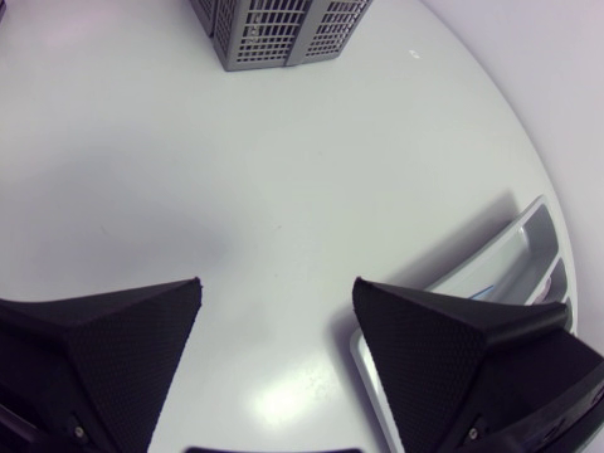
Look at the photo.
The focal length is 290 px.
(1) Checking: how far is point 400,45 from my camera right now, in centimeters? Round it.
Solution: From the viewpoint of this photo, point 400,45 is 37 centimeters away.
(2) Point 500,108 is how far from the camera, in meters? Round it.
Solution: The estimated depth of point 500,108 from the camera is 0.44 meters.
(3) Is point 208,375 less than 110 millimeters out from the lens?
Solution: no
